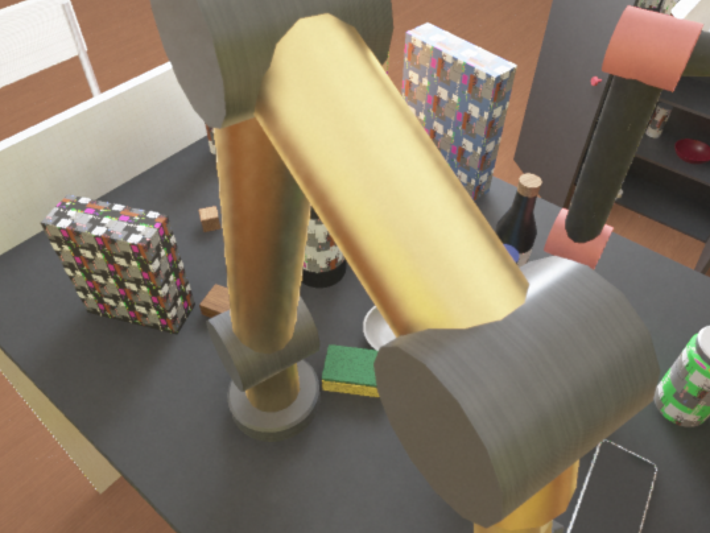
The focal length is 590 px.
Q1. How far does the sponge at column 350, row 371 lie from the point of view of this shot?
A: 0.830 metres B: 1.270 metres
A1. A

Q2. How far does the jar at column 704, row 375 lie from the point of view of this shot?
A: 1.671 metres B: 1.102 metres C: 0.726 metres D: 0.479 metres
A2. C

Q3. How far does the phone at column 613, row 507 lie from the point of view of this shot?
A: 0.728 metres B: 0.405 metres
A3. A

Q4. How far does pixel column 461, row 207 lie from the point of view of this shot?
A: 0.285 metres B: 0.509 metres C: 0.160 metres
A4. A

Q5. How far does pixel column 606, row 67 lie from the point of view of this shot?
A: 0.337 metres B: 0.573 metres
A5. B

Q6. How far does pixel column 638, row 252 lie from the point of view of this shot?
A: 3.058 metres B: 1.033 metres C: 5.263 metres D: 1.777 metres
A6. B

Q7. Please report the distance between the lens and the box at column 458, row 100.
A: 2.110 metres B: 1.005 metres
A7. B

